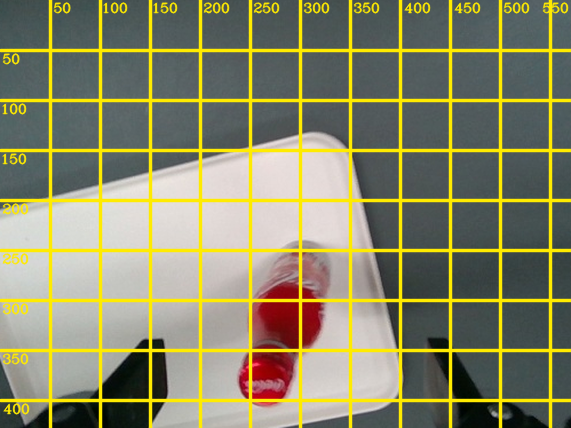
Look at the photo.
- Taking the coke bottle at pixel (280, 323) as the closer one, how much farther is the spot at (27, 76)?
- It's 14 centimetres farther away.
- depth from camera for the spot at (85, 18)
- Approximately 38 centimetres.
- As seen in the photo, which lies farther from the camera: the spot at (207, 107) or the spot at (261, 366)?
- the spot at (207, 107)
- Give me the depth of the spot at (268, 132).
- Somewhere near 39 centimetres.
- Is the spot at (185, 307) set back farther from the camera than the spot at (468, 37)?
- Yes.
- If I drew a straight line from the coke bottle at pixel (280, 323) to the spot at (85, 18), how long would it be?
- Just about 31 centimetres.
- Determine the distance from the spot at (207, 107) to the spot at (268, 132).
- My estimate is 6 centimetres.
